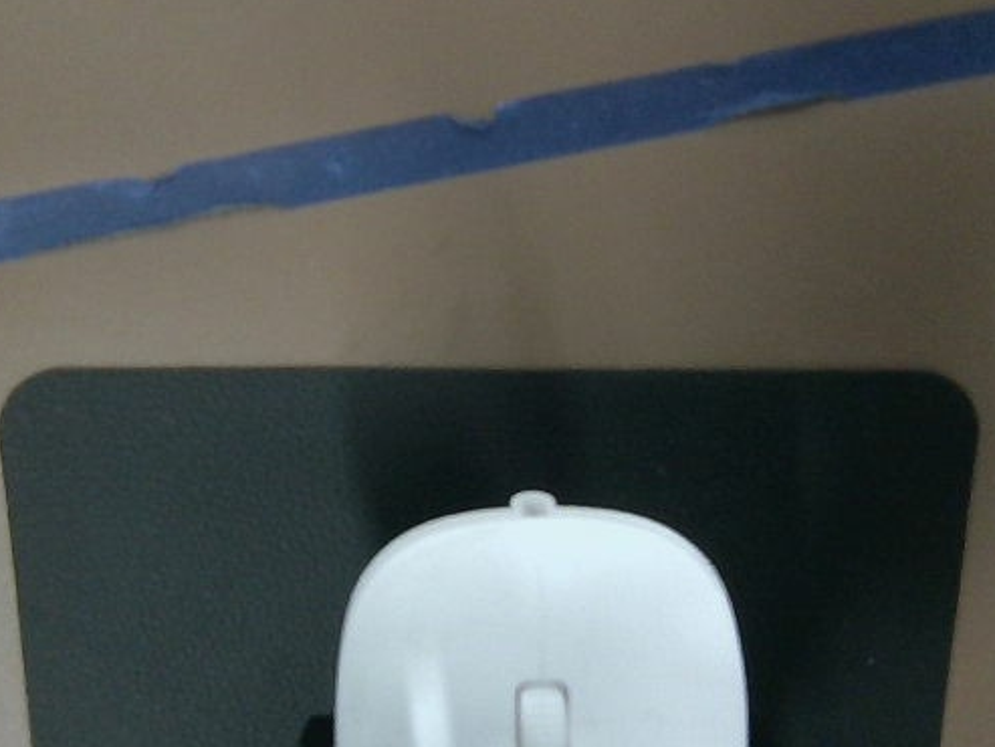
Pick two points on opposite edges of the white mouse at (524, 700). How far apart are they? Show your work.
Real size ≈ 5.7 cm
Edge pixels: (336, 700), (745, 700)
Size in the image = 745 − 336 = 409 px
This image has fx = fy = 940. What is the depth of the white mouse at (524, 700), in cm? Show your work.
Distance from the camera = focal length × real size ÷ size in the image = 940 × 5.7 ÷ 409 = 13.1 cm
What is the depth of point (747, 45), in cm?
14.8
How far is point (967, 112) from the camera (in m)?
0.15
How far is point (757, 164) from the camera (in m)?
0.15
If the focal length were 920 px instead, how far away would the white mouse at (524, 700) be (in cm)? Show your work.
Distance from the camera = focal length × real size ÷ size in the image = 920 × 5.7 ÷ 409 = 12.8 cm
